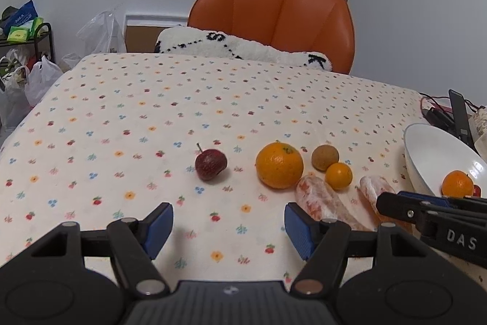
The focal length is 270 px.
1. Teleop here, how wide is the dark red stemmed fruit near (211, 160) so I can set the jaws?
Edge to edge, the dark red stemmed fruit near (211, 160) spans 26 millimetres.
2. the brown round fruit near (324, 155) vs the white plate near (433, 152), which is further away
Of the two, the brown round fruit near (324, 155) and the white plate near (433, 152), the farther is the white plate.
